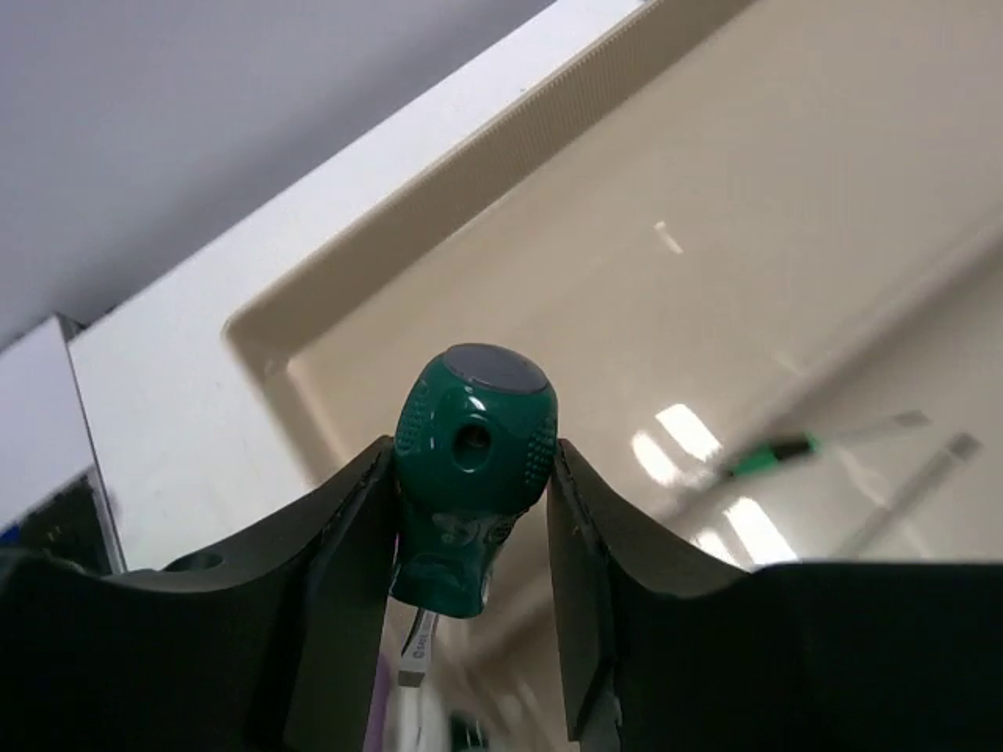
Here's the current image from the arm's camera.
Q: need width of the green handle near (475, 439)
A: 3.0 centimeters
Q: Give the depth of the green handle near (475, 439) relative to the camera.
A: 12.2 centimeters
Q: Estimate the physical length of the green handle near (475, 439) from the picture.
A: 5.8 centimeters
